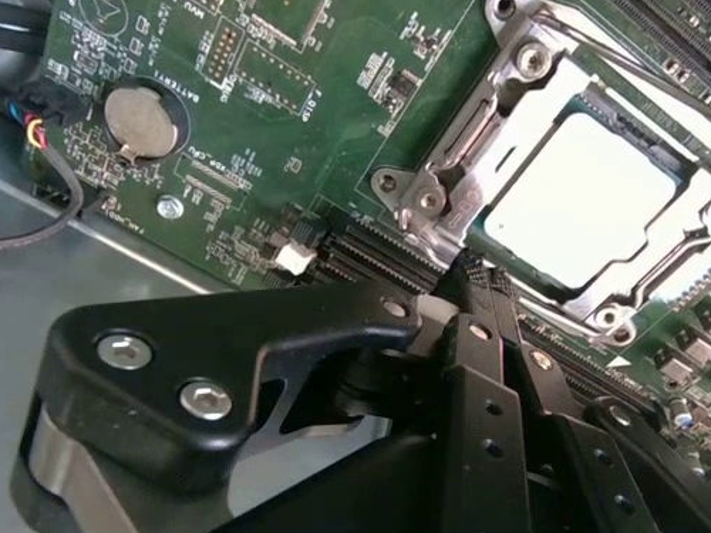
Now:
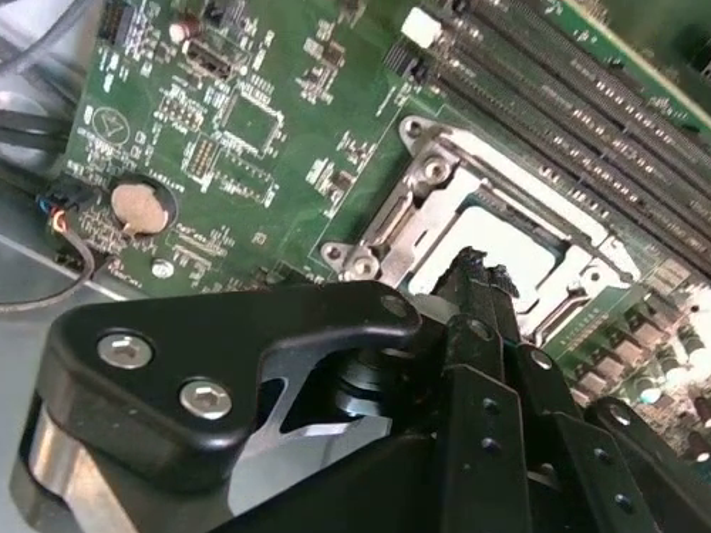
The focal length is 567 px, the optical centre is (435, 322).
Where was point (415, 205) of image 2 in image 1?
[501, 112]
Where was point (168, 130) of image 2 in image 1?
[179, 13]
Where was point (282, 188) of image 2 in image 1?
[325, 95]
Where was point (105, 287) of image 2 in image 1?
[98, 232]
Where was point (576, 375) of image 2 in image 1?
[678, 344]
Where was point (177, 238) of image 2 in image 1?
[188, 166]
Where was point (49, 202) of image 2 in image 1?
[22, 108]
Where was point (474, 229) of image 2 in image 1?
[575, 146]
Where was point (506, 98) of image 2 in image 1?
out of view
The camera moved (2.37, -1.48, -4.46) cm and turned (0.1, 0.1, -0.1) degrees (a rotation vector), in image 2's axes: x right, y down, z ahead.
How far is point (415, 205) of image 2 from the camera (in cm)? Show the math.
Same point in image 1: (501, 112)
Lens distortion: small
Corrected for the turn = (501, 112) rotated by (-0.1, -0.1, 0.1) degrees = (500, 113)
Shift in y = 113 - 205 = -92 px
Pixels from centre = 113 - 322 = -209 px
Depth = (focal length * move down - pixels from centre * move ahead) / shift = (567 * (-1.48) - (-209) * (-4.46)) / (-92) = (-839.16 - 932.14) / (-92) = -1771.3 / (-92) = 19.3 cm
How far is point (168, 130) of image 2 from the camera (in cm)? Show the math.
Same point in image 1: (179, 13)
Lens distortion: small
Corrected for the turn = (179, 13) rotated by (-0.1, -0.1, 0.1) degrees = (179, 14)
Shift in y = 14 - 130 = -116 px
Pixels from centre = 14 - 322 = -308 px
Depth = (focal length * move down - pixels from centre * move ahead) / shift = (567 * (-1.48) - (-308) * (-4.46)) / (-116) = (-839.16 - 1373.68) / (-116) = -2212.84 / (-116) = 19.1 cm
